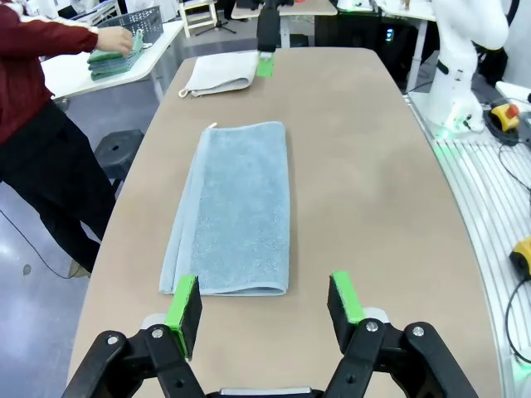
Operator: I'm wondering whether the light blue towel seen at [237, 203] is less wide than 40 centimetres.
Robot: Yes
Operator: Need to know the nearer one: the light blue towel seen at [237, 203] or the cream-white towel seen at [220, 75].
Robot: The light blue towel
